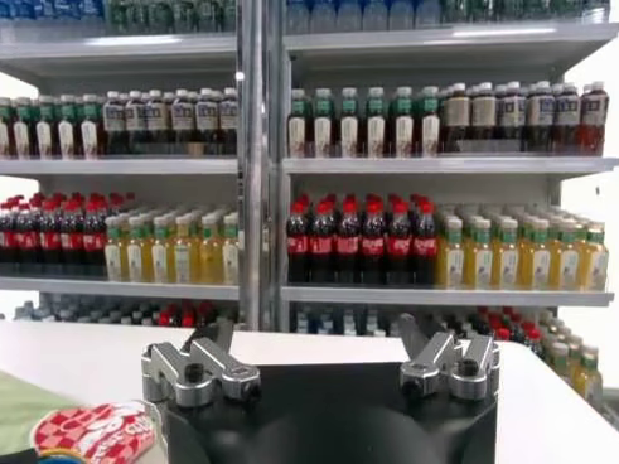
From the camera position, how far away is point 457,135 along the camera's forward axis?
114.1 centimetres

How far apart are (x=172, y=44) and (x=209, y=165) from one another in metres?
0.357

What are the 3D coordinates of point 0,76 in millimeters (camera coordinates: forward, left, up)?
(1868, 1394, 701)

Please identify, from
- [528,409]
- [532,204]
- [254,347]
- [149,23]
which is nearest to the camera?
[528,409]

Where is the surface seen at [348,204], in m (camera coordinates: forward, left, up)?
(1.173, -0.109, 0.075)

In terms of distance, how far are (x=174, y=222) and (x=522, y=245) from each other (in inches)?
38.94

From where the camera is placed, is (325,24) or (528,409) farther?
(325,24)

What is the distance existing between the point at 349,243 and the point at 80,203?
2.755 feet

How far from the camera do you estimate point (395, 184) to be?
145.6 cm

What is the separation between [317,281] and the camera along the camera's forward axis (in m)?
1.188

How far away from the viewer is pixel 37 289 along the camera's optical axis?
1241 millimetres

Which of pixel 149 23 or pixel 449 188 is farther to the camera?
pixel 449 188

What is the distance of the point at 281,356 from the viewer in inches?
22.38

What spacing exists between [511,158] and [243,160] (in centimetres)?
68.4

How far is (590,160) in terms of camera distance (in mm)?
1067

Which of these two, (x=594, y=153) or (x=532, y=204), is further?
(x=532, y=204)

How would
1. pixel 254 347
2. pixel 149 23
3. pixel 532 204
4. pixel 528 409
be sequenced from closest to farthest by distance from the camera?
pixel 528 409
pixel 254 347
pixel 149 23
pixel 532 204

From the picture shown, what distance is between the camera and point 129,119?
1.222 metres

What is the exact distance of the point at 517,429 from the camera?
0.407 meters

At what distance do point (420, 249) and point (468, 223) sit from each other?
158mm

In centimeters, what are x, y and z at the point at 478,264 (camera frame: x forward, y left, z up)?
(111.9, -45.2, -8.6)

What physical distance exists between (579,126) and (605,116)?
0.067 m

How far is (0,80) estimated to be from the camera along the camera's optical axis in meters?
1.868
